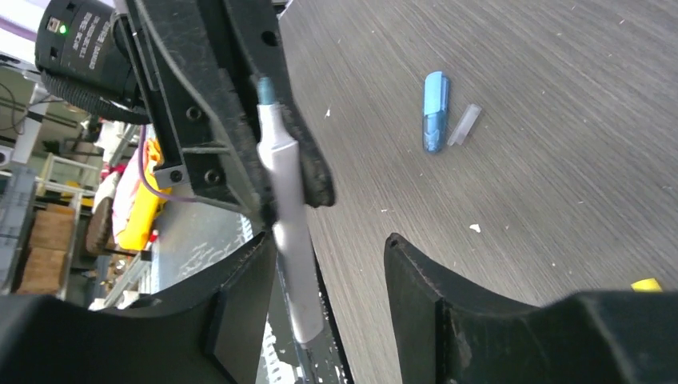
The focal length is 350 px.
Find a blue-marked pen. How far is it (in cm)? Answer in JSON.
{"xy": [436, 84], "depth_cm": 36.2}
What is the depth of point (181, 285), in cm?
8.8
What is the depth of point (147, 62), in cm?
15.2
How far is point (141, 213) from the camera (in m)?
0.833
